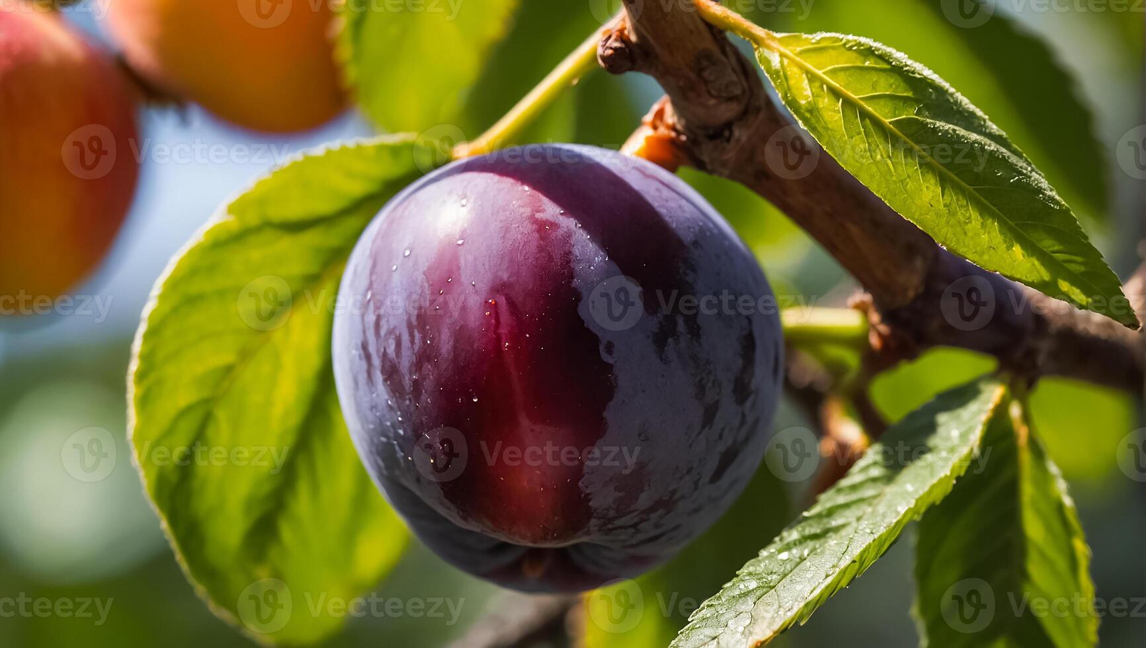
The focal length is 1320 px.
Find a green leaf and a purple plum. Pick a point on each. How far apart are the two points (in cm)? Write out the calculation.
Green leaf: pixel (266, 399), depth: about 19.3 cm
Purple plum: pixel (557, 365), depth: about 14.4 cm
Offset in the image plane: about 4.4 cm
Depth offset = 19.3 - 14.4 = 4.9 cm
Straight-line distance = sqrt(offset in the image plane^2 + depth offset^2) = sqrt(4.4^2 + 4.9^2) = 6.6 cm
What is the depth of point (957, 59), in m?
0.249
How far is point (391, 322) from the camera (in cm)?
14.9
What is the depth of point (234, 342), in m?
0.187
